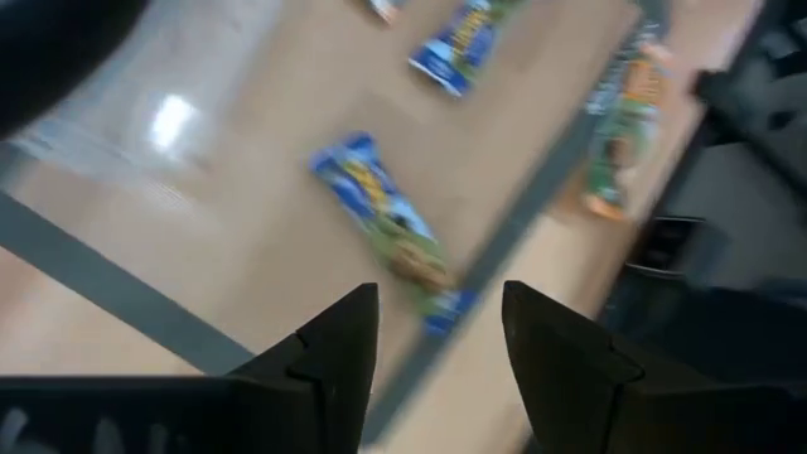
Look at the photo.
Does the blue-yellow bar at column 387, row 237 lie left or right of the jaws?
Left.
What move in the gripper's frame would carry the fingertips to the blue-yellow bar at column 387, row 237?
Left 0.023 meters, down 0.038 meters, forward 0.149 meters.
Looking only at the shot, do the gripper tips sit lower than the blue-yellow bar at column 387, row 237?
Yes.
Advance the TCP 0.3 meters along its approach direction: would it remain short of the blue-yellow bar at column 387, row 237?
No.
